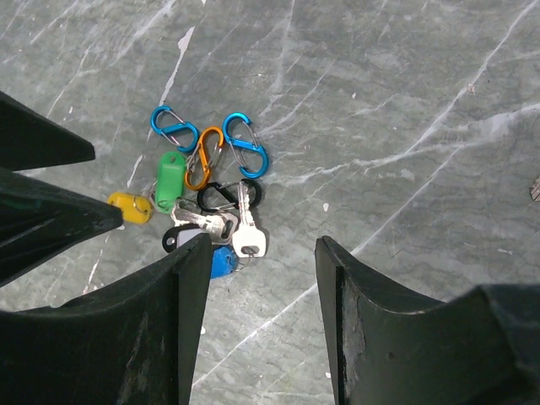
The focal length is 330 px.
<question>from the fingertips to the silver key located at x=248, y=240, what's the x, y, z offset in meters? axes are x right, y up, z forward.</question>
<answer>(-0.016, -0.011, 0.085)</answer>
